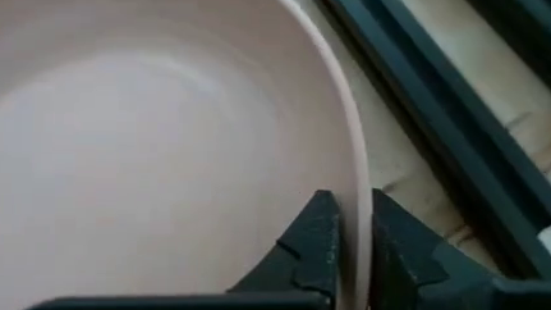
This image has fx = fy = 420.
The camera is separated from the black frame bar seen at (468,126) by 0.131 meters.
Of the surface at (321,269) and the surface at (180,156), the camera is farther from the surface at (180,156).
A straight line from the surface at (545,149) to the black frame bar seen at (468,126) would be 0.027 meters long.
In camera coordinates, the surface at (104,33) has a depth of 0.157 meters.
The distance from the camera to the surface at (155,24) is 0.153 meters.
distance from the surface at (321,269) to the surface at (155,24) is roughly 0.120 meters
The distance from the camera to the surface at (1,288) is 0.137 meters.
